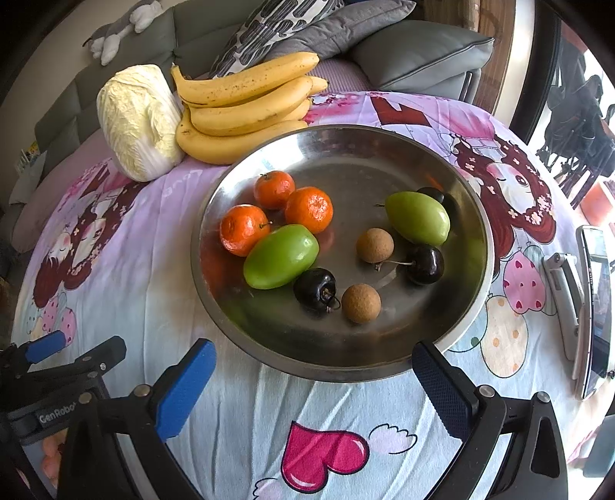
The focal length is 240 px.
> Please report the distance between the lens and point <163, 205>.
23.3 centimetres.
> Which is at a greater distance from the camera, point <213, 331> or point <498, 182>?
Point <498, 182>.
> Tell me if point <278, 151> is nearer to the camera than 40 centimetres. Answer yes or no.
Yes.
> Is it the case that point <166, 313> is closer to the camera than point <305, 472>? Answer yes or no.
No.
> How far from the camera would you say point <275, 422> is?
12.5 centimetres.
